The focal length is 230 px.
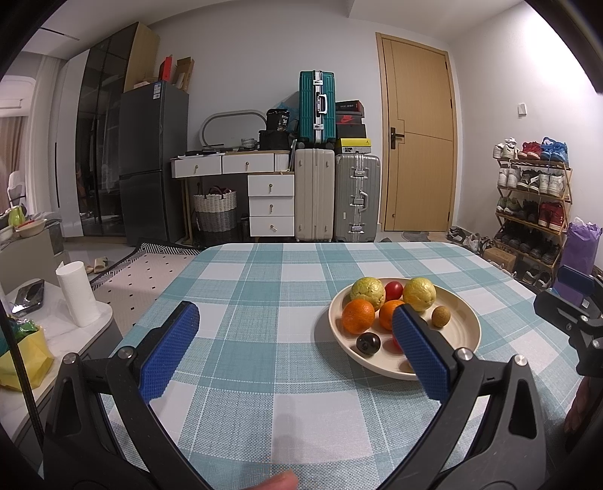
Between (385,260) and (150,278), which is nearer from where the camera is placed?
(385,260)

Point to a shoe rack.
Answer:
(531, 210)

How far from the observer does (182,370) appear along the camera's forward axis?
0.664 feet

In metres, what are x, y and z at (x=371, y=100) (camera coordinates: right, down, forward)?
(0.782, -1.407, 2.028)

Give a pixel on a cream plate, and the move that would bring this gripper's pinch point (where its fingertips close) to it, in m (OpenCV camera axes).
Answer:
(467, 332), offset (0.232, 0.095, 0.098)

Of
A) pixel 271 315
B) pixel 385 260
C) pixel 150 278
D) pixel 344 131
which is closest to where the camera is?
pixel 271 315

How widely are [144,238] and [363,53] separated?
9.775 ft

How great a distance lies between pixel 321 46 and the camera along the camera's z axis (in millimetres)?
1835

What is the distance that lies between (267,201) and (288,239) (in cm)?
36.0

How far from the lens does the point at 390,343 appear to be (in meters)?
0.249

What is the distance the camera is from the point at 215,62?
5.993 feet

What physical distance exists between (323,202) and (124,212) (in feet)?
6.211

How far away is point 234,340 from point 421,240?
2.279 metres

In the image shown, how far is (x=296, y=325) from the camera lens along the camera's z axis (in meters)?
0.299

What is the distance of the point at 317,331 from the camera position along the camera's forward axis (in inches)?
11.26

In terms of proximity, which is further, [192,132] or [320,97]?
[192,132]

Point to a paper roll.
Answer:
[77,294]

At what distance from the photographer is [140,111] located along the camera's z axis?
4.872 ft

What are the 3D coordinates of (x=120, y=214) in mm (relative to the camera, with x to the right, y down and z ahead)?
(-1912, -233, 1975)

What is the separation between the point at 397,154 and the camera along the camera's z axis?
2200 millimetres
